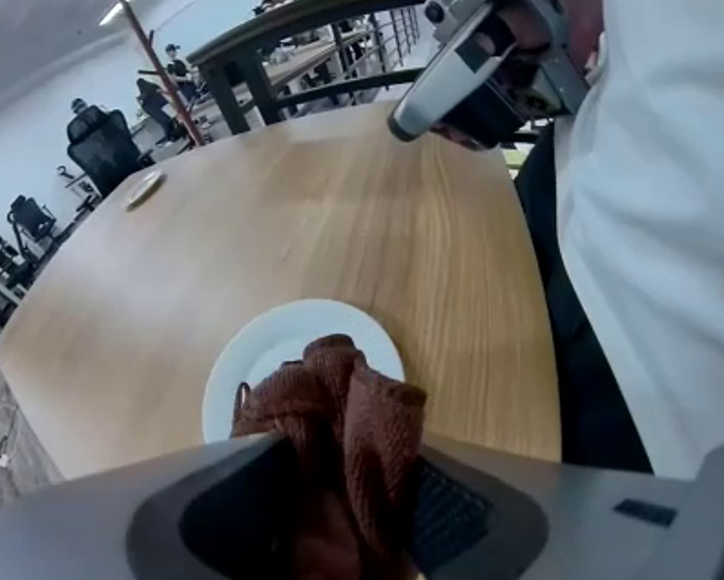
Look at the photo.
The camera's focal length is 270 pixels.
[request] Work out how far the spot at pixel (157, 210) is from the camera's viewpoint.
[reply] 18.7 inches
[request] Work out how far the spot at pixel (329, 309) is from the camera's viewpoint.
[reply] 7.9 inches
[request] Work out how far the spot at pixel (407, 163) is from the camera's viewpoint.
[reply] 13.4 inches
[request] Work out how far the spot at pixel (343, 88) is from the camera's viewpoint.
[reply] 24.7 inches
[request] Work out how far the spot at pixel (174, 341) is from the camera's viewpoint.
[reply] 9.4 inches
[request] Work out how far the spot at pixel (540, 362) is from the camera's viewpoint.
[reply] 6.3 inches
